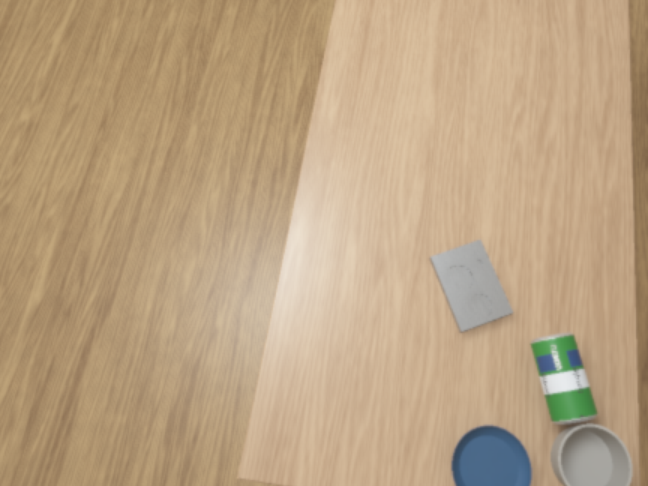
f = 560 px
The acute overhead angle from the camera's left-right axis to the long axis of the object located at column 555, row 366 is 81°.
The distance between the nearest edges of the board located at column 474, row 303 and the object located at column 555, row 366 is 2 inches.
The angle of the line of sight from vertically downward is 16°.
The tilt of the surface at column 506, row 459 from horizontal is 0°.
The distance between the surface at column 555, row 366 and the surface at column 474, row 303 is 6 inches.
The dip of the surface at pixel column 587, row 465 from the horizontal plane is 0°.
